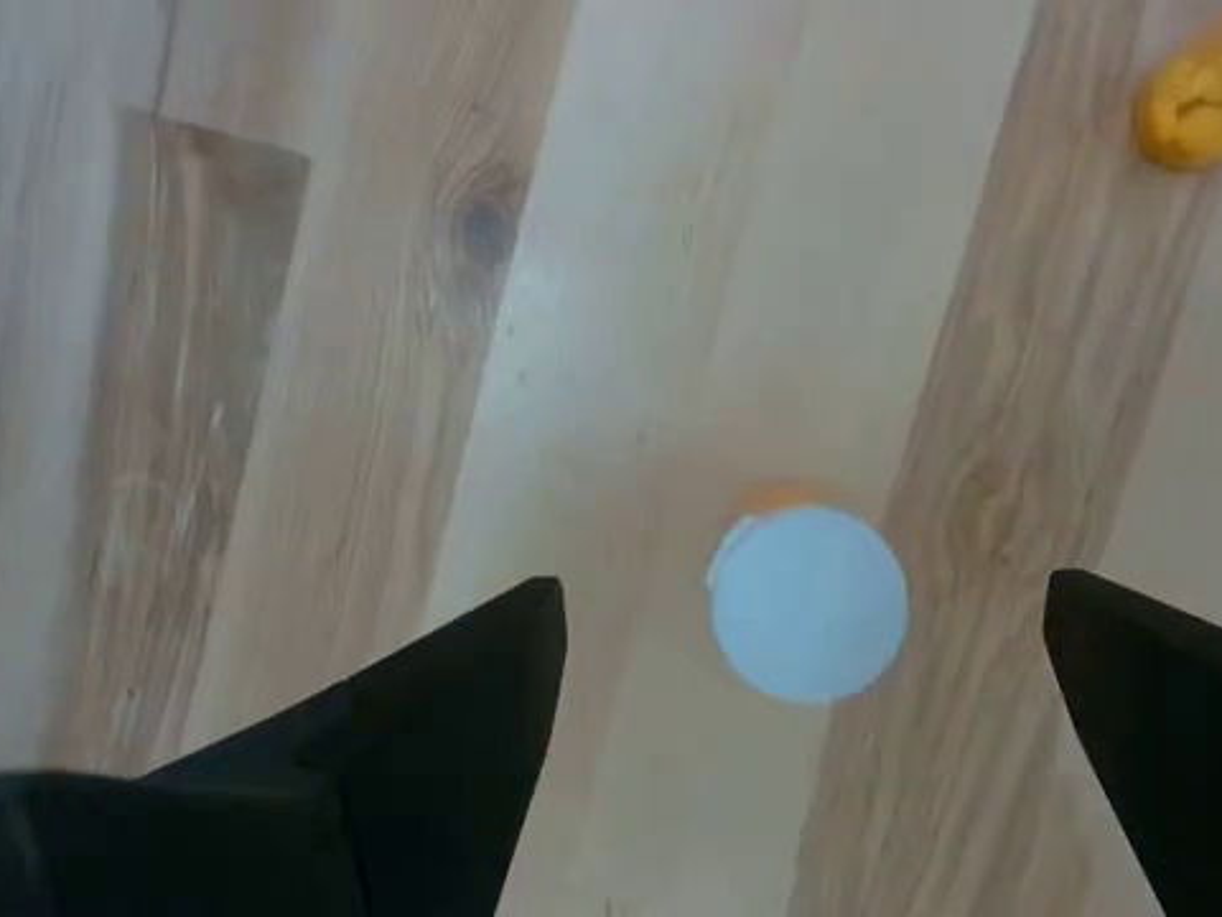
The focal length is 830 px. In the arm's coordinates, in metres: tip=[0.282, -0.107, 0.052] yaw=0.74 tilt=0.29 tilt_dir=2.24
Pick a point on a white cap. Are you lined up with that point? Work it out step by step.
White cap: at (805, 576)
Spot straight below the gripper: (801, 610)
Gap right in the image ≈ 0.000 m
Gap up in the image ≈ 0.004 m
Image right, in the arm's axes = (cos(yaw), sin(yaw)) = (cos(0.74), sin(0.74)) = (0.738, 0.674)
Image up, in the arm's axes = (-sin(yaw), cos(yaw)) = (-0.674, 0.738)
Move = gap right · image right + gap up · image up = 0.000 · (0.738, 0.674) + 0.004 · (-0.674, 0.738) = (-0.003, 0.003) m
Target = tip + move = (0.282, -0.107) + (-0.003, 0.003) = (0.279, -0.104) m
Length of the move = √((-0.003)² + 0.003²) = 0.004 m
Lined up (within 0.02 m)? 0.004 < 0.02, so yes
